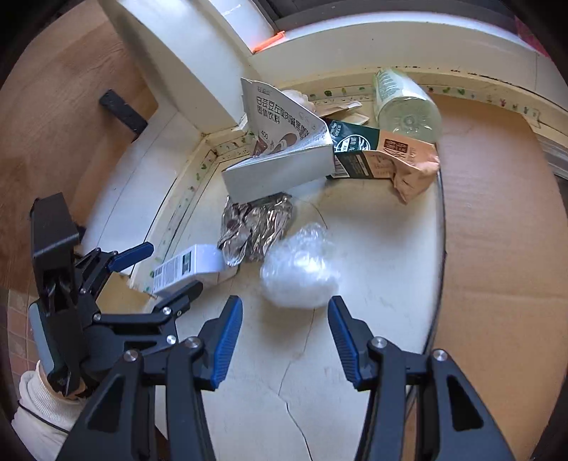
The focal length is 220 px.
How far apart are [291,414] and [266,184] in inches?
7.60

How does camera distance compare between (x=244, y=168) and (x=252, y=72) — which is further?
(x=252, y=72)

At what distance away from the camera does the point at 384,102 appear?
5.86 inches

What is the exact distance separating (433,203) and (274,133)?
0.601 ft

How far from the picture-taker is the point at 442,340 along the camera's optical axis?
0.107m

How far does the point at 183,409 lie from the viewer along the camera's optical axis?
4.6cm

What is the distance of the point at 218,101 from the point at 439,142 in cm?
28.0

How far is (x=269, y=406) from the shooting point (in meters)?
0.149

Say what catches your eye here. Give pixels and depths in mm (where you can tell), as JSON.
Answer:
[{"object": "bottle", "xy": [405, 106], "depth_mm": 140}, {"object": "clear plastic wad", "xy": [299, 272]}]

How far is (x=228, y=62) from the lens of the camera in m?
0.231

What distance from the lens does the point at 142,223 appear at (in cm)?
27.4

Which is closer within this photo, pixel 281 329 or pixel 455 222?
pixel 455 222

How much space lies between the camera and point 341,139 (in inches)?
7.37

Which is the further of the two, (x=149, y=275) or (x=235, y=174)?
(x=149, y=275)

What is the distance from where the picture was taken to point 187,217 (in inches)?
12.40

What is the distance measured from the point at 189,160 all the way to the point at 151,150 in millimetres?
71

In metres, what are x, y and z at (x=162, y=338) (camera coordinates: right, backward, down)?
(-0.087, -0.127, 0.067)

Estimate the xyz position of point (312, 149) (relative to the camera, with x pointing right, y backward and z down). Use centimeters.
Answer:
(2.0, -14.5, -6.8)
